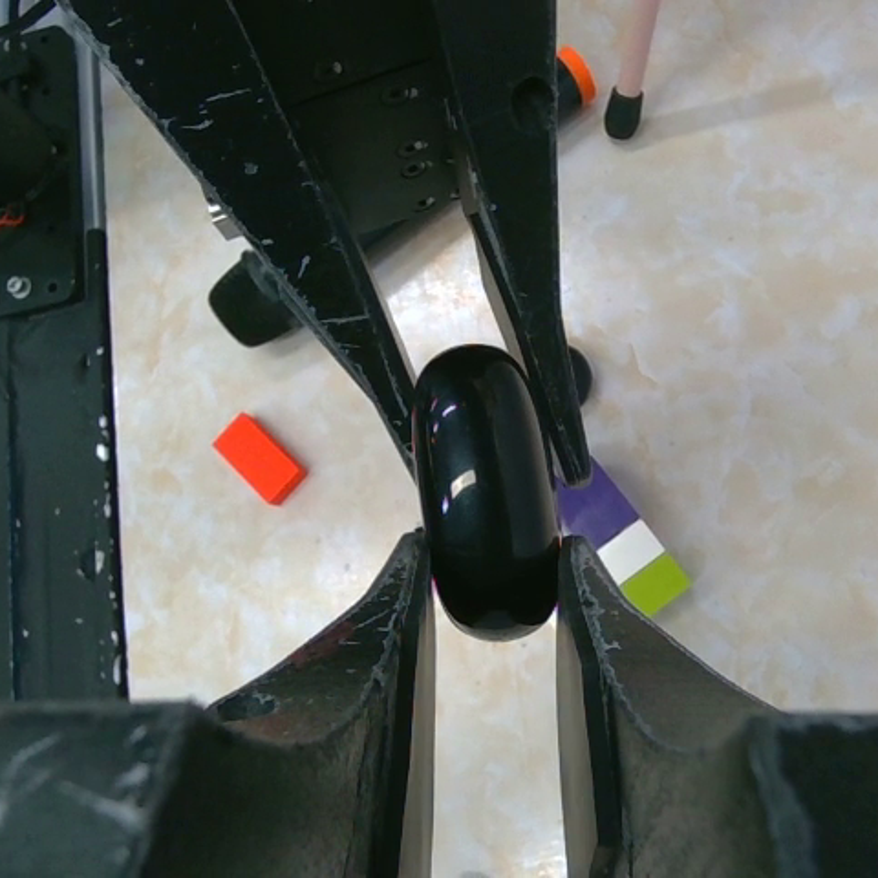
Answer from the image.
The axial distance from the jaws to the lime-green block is 0.106 meters.
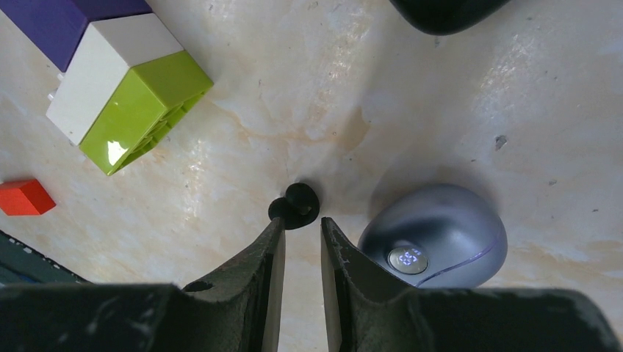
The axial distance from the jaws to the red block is 0.061 meters.
